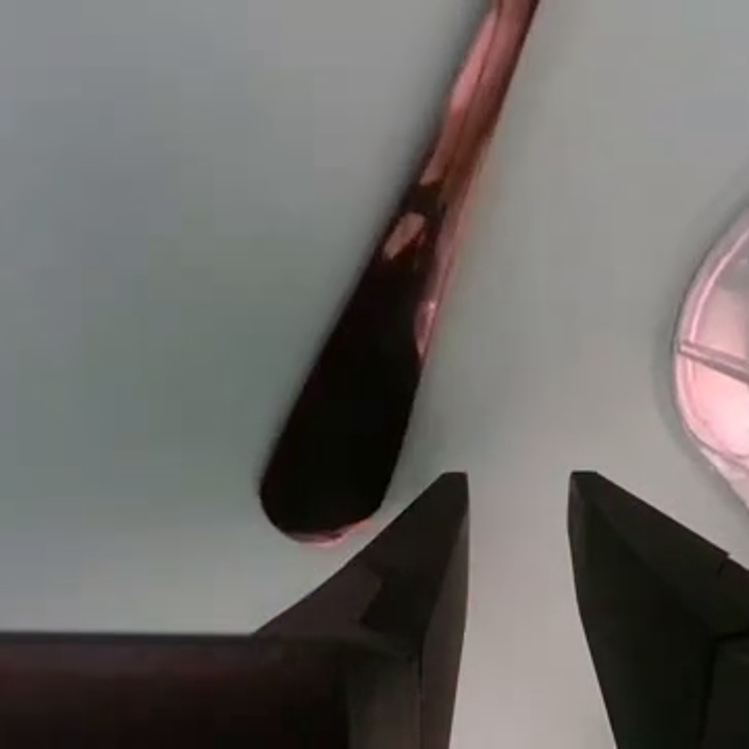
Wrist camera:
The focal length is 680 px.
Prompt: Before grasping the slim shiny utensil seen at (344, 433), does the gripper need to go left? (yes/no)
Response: Yes

